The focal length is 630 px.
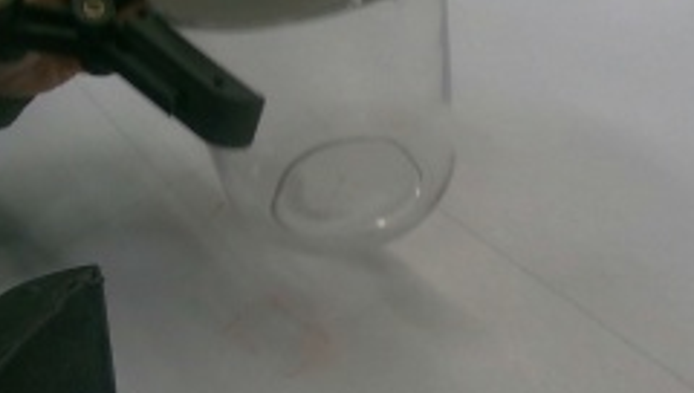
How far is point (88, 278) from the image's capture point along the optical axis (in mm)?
82

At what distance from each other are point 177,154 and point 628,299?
26.4cm

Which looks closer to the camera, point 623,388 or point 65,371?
point 65,371

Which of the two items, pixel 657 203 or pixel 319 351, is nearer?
pixel 319 351

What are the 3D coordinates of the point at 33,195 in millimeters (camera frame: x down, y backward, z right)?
(0, -380, -188)

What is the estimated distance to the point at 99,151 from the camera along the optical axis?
1.322 ft

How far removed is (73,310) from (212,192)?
0.280 m

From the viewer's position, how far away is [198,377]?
0.262 metres

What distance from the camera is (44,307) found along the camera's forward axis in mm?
74

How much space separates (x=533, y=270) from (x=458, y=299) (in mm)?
36

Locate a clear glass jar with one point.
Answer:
(360,91)

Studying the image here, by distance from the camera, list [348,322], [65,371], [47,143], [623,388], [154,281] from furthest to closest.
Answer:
[47,143] > [154,281] > [348,322] > [623,388] > [65,371]

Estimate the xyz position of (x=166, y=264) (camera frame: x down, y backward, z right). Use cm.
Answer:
(3.5, -31.6, -9.1)

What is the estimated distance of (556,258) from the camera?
27.6 centimetres

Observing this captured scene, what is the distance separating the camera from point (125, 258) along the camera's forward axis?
1.067ft

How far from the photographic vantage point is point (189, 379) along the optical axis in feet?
0.861

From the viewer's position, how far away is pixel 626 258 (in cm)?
26.9

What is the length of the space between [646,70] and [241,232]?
249mm
